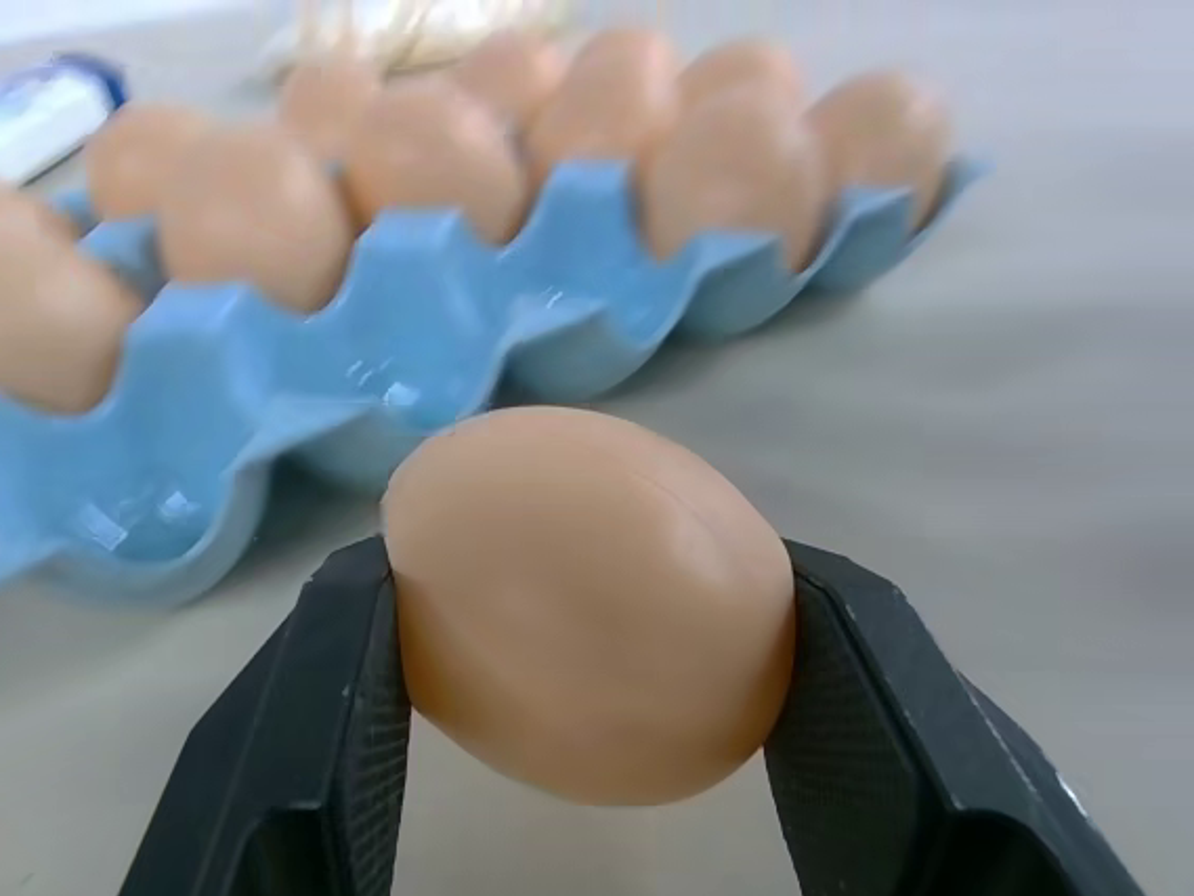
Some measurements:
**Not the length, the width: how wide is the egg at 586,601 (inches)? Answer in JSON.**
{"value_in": 1.5}

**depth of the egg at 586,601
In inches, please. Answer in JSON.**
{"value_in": 3.1}

